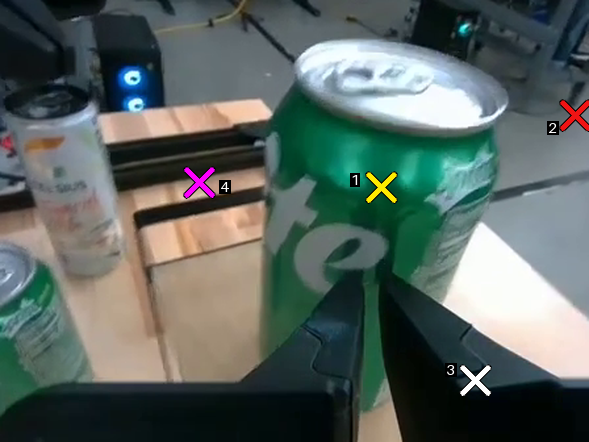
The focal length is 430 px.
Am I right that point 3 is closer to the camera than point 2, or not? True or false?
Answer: true
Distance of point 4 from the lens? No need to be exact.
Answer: 524 mm
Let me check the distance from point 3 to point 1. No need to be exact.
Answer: 65 mm
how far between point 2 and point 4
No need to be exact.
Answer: 3240 mm
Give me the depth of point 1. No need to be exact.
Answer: 113 mm
